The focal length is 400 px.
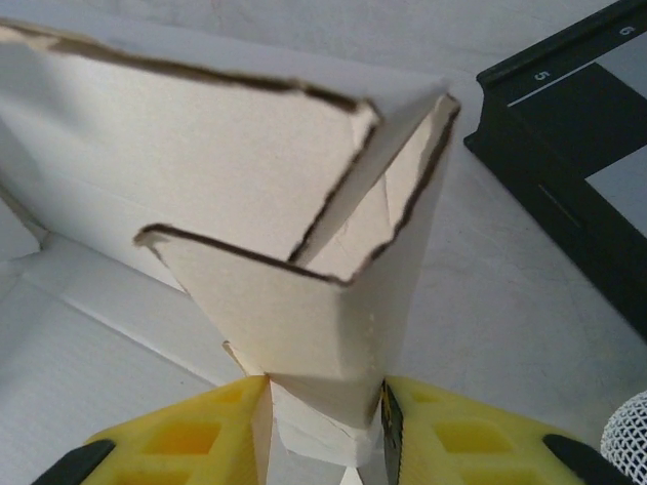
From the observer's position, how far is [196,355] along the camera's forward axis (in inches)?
6.95

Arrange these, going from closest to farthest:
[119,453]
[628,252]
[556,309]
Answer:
[119,453], [628,252], [556,309]

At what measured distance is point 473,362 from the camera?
156 mm

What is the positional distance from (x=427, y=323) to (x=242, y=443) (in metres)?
0.114

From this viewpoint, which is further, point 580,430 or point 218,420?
point 580,430

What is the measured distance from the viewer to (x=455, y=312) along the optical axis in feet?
0.542

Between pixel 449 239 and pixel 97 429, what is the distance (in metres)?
0.174

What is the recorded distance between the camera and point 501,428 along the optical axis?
67 millimetres

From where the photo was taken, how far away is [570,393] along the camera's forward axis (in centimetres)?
14.6

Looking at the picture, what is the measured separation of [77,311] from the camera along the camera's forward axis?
0.197 m

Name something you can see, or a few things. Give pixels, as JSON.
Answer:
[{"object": "box", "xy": [252, 172]}]

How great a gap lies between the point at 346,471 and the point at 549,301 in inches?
4.04

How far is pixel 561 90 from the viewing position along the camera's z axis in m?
0.155

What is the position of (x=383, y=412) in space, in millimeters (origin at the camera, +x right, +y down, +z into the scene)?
(13, 38, 89)

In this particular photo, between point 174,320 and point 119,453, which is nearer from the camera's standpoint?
point 119,453

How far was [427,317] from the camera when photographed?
0.167 m

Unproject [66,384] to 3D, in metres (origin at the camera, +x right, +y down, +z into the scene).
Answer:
(-0.118, 0.065, 0.181)

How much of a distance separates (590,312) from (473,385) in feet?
0.178
